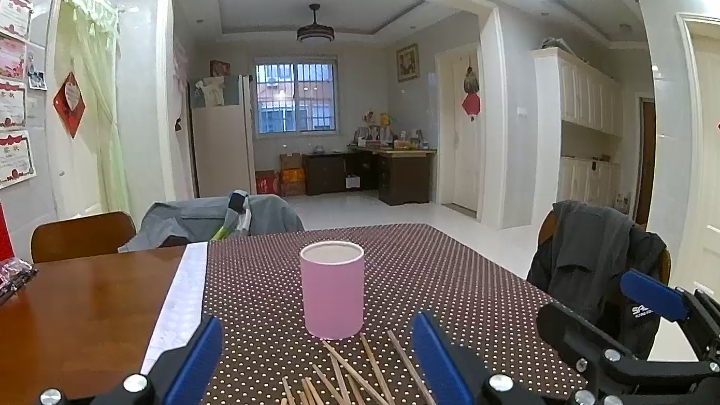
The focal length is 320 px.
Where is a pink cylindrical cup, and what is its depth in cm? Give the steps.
Location: (331, 291)
Edge pixels: (302, 290), (363, 290)
Size in the image = 363 - 302 = 61 px
Real size: about 7.6 cm
Distance from the camera = focal length * real size / size in the image = 320 * 7.6 / 61 = 39.9 cm
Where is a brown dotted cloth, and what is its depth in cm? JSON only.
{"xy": [443, 293], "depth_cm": 48.5}
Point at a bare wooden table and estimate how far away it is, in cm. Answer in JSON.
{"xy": [54, 319], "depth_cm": 40.8}
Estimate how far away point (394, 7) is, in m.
3.15
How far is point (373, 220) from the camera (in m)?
3.39
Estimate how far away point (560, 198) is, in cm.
262.5
